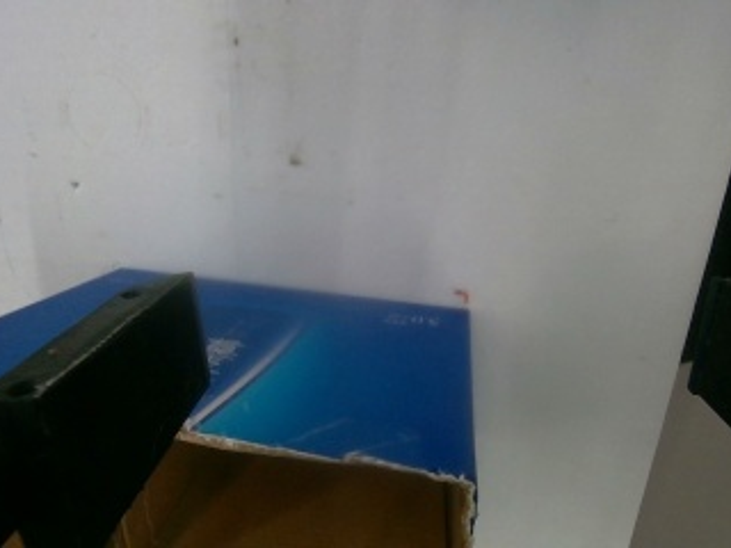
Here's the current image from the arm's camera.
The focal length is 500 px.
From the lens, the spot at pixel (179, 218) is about 13.3 in away.
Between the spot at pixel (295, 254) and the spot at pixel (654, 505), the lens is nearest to the spot at pixel (295, 254).
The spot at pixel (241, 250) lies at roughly 13.3 in from the camera.
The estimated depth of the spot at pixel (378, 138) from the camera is 11.8 in.
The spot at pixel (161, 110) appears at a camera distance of 12.5 in.
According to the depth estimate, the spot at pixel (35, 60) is 12.7 in from the camera.
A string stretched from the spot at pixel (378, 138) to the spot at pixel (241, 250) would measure 4.7 in.
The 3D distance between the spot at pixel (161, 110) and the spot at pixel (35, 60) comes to 3.3 in.
